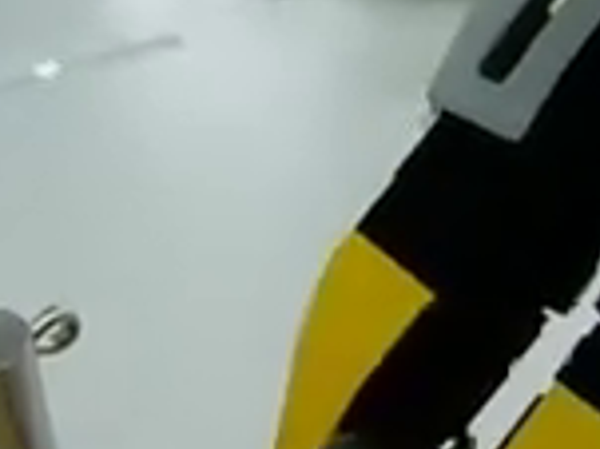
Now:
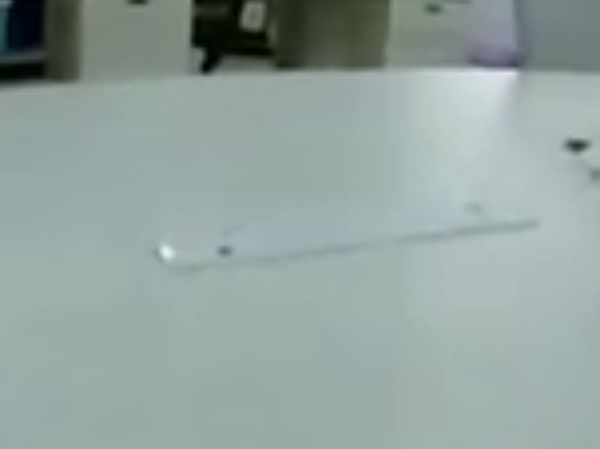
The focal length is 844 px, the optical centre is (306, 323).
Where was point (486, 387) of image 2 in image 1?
[96, 220]
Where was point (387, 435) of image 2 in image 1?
out of view
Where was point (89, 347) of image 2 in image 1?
out of view
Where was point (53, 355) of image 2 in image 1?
out of view
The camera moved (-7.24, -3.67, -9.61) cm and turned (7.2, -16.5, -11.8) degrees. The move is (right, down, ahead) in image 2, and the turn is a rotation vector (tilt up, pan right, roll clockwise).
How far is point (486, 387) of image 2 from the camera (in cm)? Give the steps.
Match in image 1: (96, 220)
Lens distortion: too large to triangulate
Estimated depth ≈ 41.1 cm
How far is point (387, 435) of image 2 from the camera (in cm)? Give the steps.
Match in image 1: out of view, so can't triangulate
Estimated depth ≈ 36.9 cm
